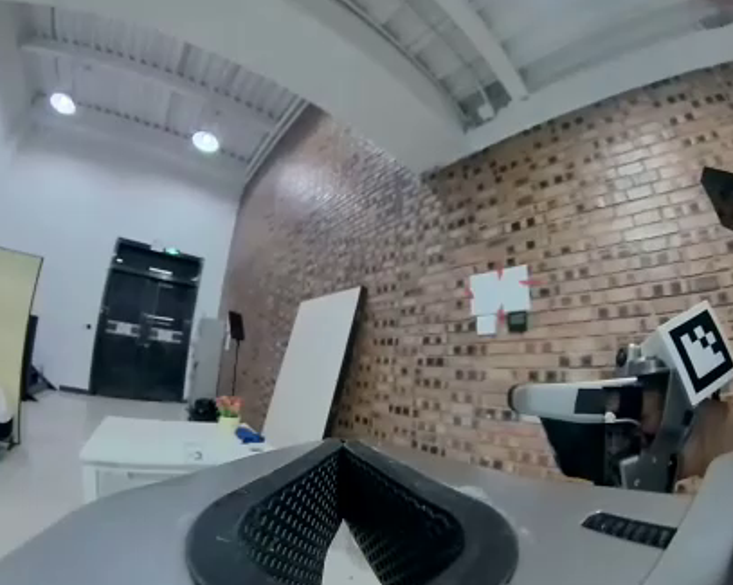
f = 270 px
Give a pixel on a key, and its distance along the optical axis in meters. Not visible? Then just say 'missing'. missing
